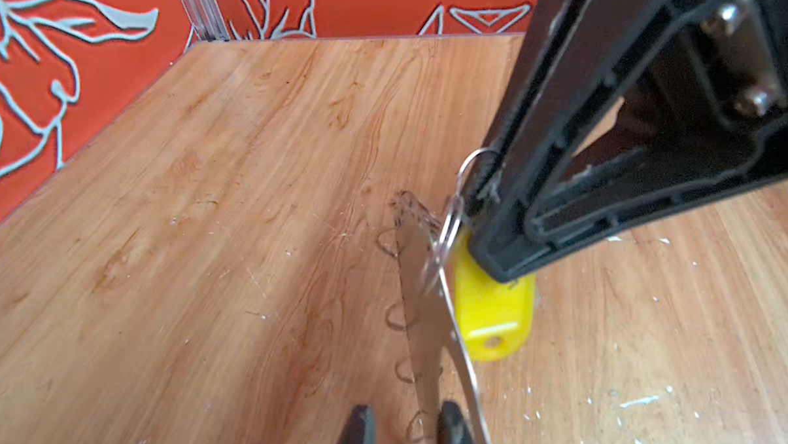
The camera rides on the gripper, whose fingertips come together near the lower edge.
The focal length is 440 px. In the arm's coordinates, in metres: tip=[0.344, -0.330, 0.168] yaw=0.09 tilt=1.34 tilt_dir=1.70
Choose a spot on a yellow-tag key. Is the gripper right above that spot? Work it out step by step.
Yellow-tag key: at (494, 314)
Spot straight below the gripper: below the picture
Offset right in the picture ~ 0.025 m
Offset up in the picture ~ 0.027 m
Picture right, in the arm's axes = (cos(yaw), sin(yaw)) = (cos(0.09), sin(0.09)) = (0.996, 0.090)
Picture up, in the arm's axes = (-sin(yaw), cos(yaw)) = (-0.090, 0.996)
Move = offset right * picture right + offset up * picture up = 0.025 * (0.996, 0.090) + 0.027 * (-0.090, 0.996) = (0.022, 0.029) m
Goal = tip + move = (0.344, -0.330) + (0.022, 0.029) = (0.366, -0.301) m
Distance to move = sqrt(0.022**2 + 0.029**2) = 0.036 m
Lined up (within 0.02 m)? 0.036 >= 0.02, so no
